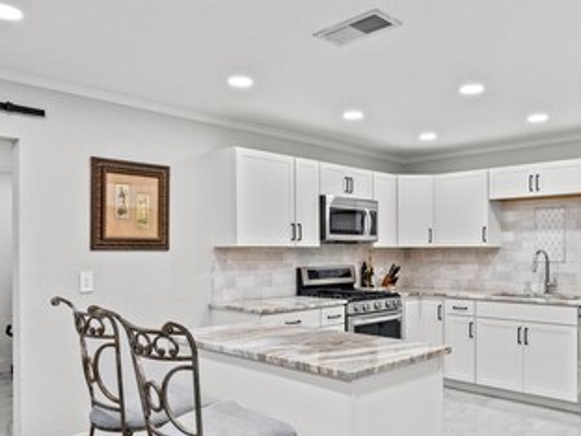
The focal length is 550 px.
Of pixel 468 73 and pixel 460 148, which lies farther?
pixel 460 148

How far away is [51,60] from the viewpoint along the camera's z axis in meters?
3.30

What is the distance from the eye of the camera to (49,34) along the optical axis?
2.91m

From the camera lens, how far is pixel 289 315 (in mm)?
4247

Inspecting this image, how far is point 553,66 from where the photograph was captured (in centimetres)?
312

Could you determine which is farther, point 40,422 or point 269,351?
point 40,422

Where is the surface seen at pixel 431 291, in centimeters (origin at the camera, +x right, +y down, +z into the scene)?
(145, 75, 547)

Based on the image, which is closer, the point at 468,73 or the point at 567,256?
the point at 468,73

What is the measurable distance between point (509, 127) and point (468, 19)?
2.40 m

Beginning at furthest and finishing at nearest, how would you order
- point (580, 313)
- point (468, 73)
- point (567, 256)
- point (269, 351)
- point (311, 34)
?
point (567, 256), point (580, 313), point (468, 73), point (311, 34), point (269, 351)

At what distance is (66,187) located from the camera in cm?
372

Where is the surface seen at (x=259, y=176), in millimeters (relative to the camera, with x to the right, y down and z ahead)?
(-228, -328, 4476)

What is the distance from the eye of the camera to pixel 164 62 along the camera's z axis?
10.8ft

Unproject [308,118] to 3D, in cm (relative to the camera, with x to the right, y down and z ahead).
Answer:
(16, -80, 452)

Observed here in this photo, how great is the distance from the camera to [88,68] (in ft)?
11.2

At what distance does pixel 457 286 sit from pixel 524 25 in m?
3.67

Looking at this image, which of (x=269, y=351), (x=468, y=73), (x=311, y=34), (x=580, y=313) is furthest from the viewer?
(x=580, y=313)

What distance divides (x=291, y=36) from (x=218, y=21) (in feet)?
1.21

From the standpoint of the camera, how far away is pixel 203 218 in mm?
4445

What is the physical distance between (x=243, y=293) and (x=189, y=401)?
8.26 ft

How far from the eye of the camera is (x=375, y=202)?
5.51 m

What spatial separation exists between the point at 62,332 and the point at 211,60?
1972mm

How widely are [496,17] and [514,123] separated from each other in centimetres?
224
